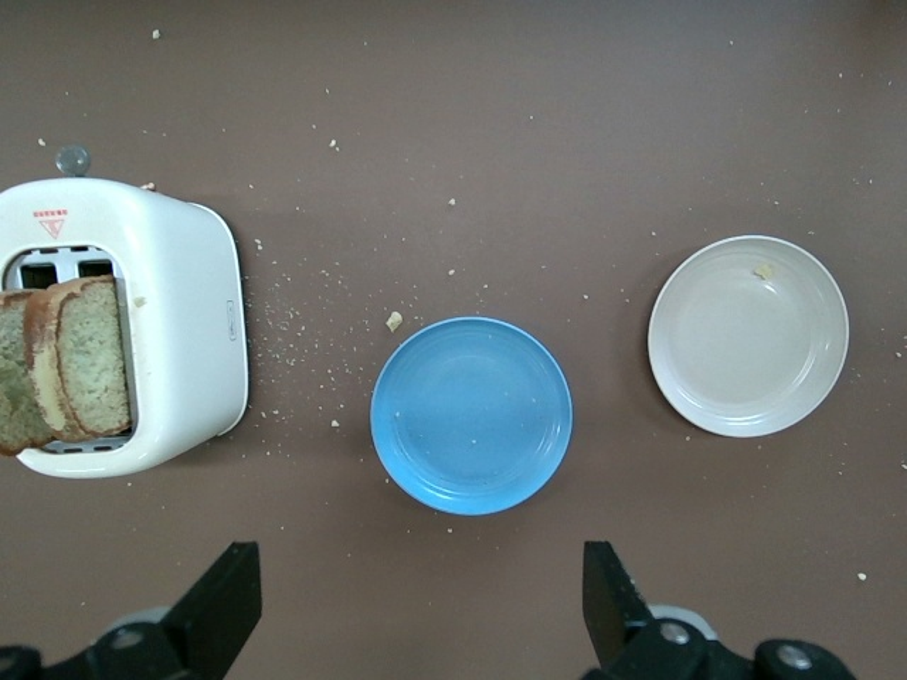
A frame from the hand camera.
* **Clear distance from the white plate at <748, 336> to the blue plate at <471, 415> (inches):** 3.3 inches
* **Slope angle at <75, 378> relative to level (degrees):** 71°
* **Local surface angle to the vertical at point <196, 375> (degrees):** 2°
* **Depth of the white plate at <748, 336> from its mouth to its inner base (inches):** 0.5 inches
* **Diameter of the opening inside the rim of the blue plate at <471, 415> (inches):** 7.3 inches
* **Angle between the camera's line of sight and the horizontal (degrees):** 86°
